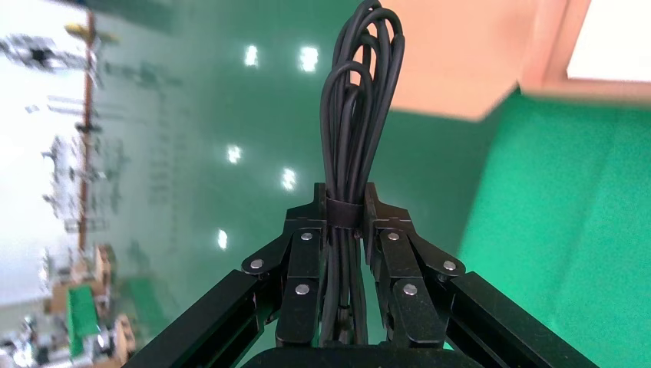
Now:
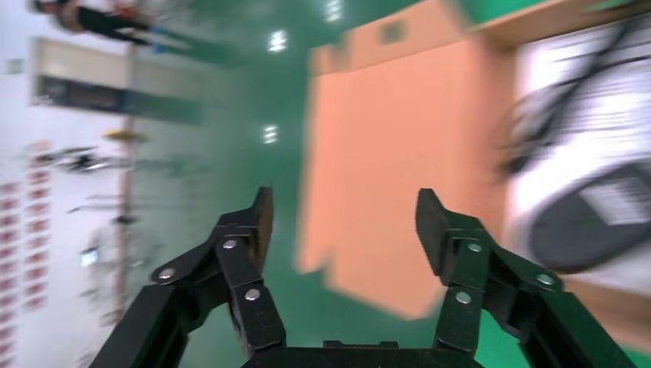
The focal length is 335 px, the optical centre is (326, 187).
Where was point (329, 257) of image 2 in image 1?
hidden
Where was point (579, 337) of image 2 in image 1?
on the gripper
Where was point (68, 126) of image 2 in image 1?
[16, 7]
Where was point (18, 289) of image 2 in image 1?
out of view
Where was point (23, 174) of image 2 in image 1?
out of view
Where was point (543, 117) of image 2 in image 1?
out of view
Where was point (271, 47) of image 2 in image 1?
out of view
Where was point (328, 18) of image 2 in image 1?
out of view
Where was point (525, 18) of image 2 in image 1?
out of view
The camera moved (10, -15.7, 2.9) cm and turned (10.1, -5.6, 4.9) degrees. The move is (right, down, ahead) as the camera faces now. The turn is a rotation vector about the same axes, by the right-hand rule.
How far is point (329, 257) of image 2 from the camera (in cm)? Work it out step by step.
In image 1: hidden, so can't triangulate
Estimated depth ≈ 44.8 cm
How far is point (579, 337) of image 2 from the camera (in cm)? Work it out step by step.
In image 1: it moves with the camera, so can't triangulate
Estimated depth ≈ 8.1 cm
